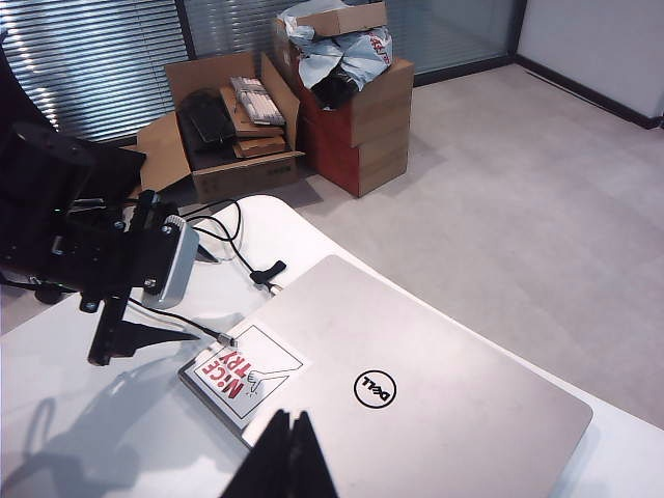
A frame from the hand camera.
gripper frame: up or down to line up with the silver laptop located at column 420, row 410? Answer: Down
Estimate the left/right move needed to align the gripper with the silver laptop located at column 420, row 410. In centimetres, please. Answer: Right: 7.9 cm
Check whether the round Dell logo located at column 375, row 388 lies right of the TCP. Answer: Yes
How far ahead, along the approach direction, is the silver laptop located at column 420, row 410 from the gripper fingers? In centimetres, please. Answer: About 22.6 cm
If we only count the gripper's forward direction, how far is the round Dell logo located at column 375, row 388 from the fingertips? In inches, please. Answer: About 9.8 in
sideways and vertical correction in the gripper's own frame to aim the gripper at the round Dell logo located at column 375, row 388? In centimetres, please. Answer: Right: 3.9 cm and down: 26.4 cm
